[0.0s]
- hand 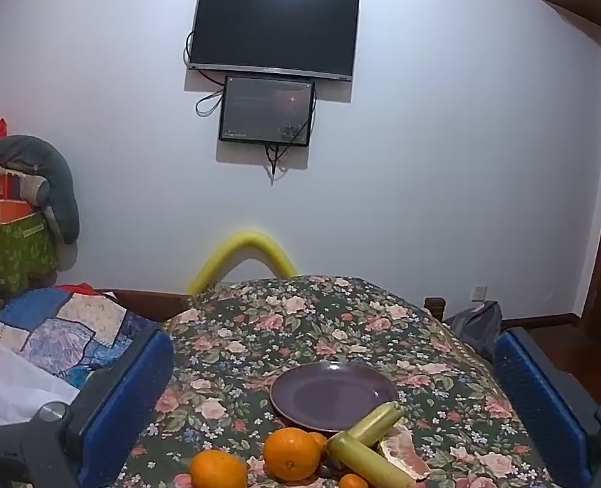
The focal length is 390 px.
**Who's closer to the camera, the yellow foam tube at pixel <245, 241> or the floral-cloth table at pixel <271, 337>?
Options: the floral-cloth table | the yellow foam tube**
the floral-cloth table

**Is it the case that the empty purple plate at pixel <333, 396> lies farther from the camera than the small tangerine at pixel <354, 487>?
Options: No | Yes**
Yes

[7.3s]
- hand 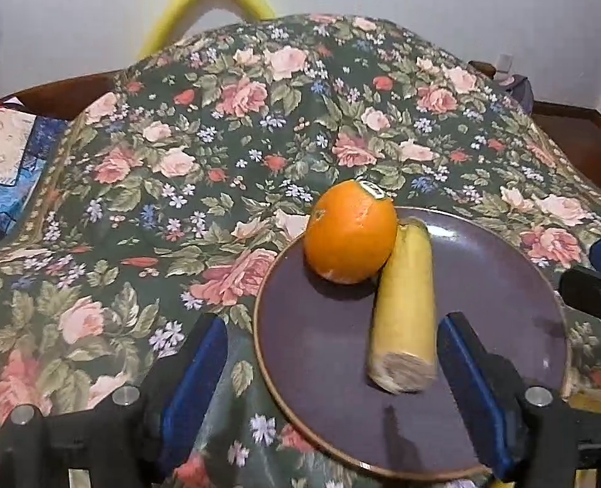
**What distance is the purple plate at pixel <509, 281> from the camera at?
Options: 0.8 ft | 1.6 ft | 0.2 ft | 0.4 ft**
0.8 ft

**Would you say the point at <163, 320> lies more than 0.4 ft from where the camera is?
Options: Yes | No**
Yes

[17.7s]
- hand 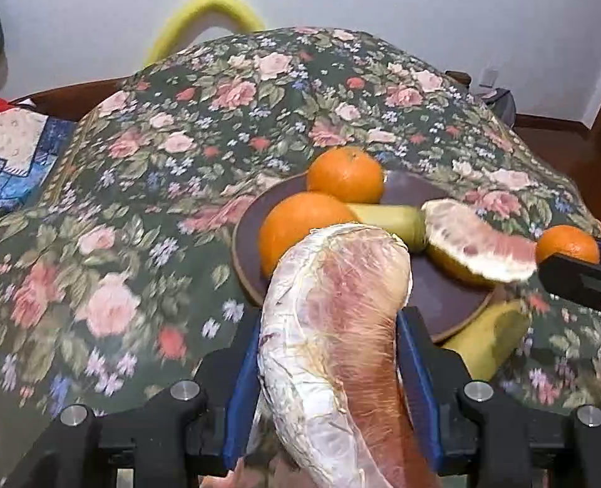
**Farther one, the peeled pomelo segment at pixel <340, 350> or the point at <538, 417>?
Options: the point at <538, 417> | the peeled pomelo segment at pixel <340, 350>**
the peeled pomelo segment at pixel <340, 350>

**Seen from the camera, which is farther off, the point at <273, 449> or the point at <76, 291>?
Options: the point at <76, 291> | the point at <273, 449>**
the point at <76, 291>

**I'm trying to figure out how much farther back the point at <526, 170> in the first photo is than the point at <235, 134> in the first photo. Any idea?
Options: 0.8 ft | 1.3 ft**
0.8 ft

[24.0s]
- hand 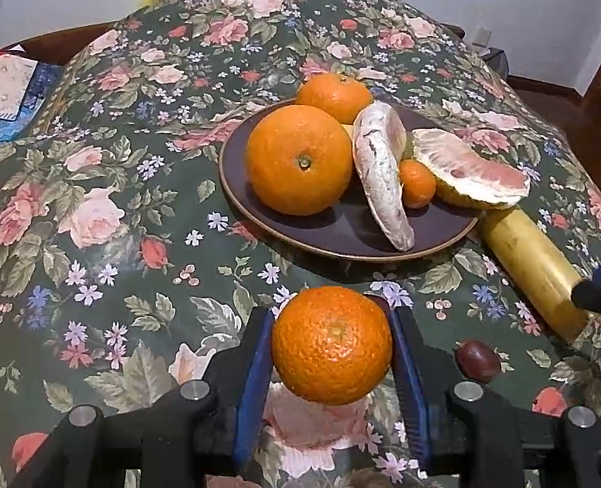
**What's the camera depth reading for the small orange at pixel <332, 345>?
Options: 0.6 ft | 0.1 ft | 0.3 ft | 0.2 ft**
0.3 ft

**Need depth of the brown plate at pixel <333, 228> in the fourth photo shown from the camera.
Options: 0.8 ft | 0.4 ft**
0.8 ft

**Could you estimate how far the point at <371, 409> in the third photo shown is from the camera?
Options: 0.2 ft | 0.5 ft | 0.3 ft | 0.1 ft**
0.3 ft

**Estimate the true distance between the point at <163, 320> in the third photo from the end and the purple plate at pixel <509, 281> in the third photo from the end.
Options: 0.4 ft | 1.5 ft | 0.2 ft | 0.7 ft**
0.7 ft

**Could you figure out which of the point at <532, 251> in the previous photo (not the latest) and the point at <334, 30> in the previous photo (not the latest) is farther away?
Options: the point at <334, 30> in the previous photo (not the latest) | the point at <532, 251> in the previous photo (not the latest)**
the point at <334, 30> in the previous photo (not the latest)

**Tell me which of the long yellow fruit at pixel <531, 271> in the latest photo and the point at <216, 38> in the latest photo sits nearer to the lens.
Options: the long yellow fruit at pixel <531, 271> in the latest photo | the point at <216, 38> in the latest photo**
the long yellow fruit at pixel <531, 271> in the latest photo

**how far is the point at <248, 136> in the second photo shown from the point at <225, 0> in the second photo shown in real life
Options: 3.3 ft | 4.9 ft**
3.3 ft

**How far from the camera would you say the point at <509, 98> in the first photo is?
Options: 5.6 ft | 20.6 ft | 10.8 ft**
5.6 ft

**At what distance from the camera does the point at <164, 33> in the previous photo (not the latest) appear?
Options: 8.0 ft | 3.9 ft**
3.9 ft

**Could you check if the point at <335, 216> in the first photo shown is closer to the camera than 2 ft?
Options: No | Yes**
No

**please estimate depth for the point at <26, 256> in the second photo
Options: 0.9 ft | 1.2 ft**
0.9 ft

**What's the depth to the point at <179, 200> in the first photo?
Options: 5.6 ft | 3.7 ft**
5.6 ft

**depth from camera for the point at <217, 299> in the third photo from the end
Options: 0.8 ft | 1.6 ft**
0.8 ft

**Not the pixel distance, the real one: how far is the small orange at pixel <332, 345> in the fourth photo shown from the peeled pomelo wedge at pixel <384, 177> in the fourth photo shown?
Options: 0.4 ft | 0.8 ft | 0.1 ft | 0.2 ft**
0.4 ft

